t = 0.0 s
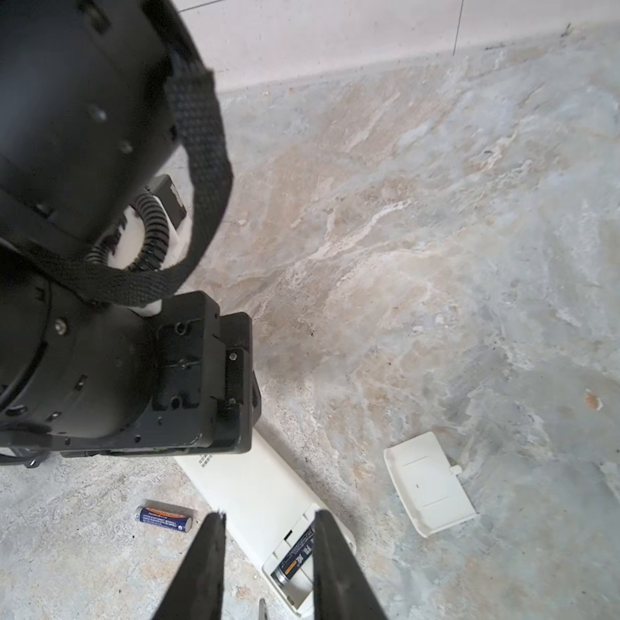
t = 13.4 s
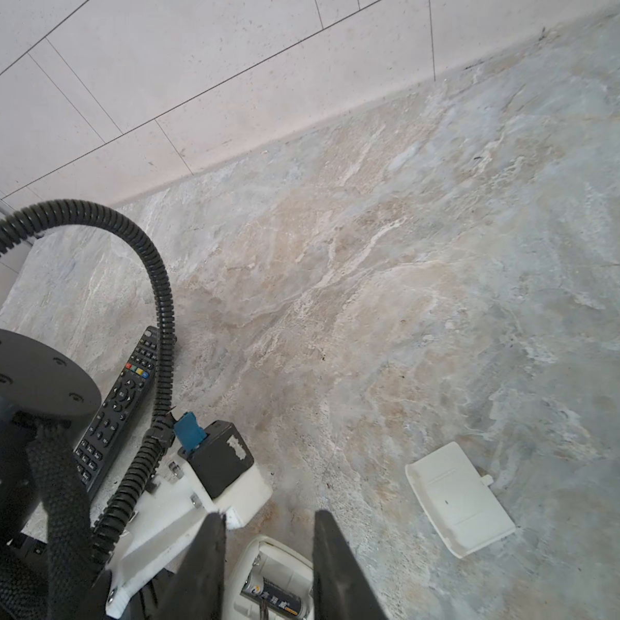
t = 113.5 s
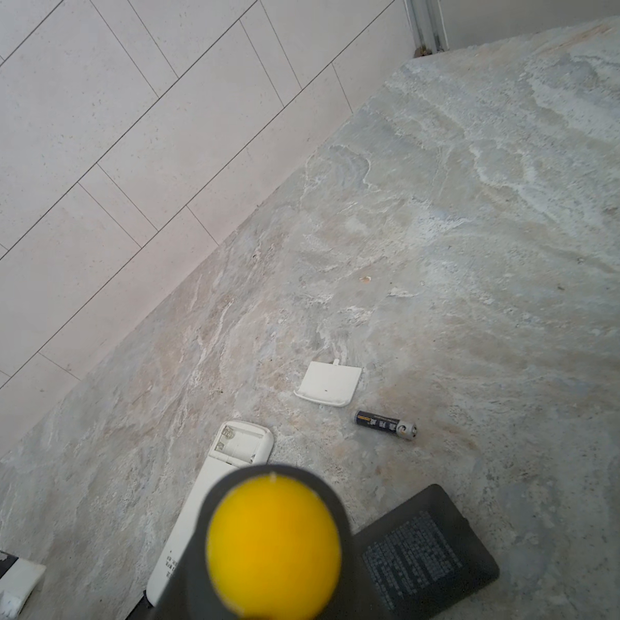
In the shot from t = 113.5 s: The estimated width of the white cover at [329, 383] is 3 centimeters.
